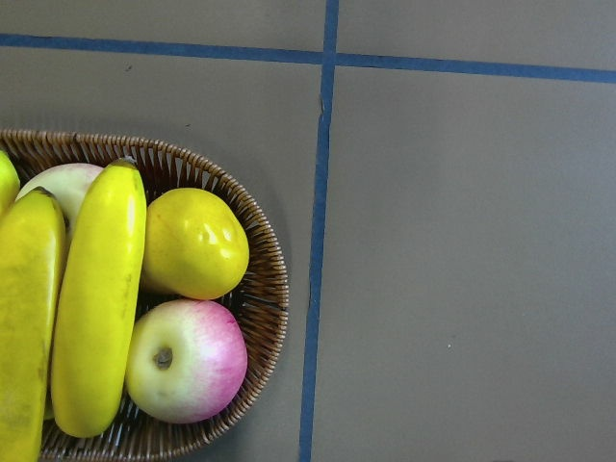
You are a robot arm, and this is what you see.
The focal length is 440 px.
Query: How far away does the pink-and-green apple located at (187, 360) sit from the point where this was shot? I need it in mm. Return JSON.
Result: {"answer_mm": 274}
Query: Where in the image do you see a round yellow fruit, and how far from the camera (in mm)? Return JSON.
Result: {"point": [193, 240], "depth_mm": 277}
Query: Depth estimate for pixel (378, 388), please. I need it in mm. Return JSON.
Result: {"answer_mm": 361}
